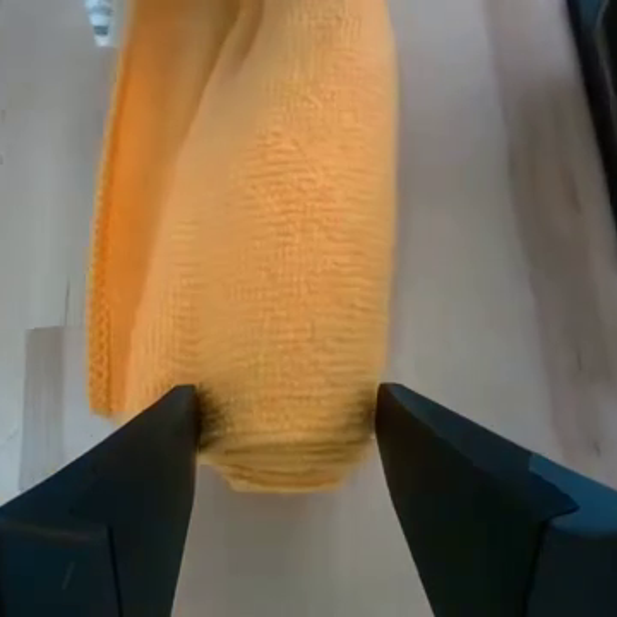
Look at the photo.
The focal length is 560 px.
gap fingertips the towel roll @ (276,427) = 14 millimeters.
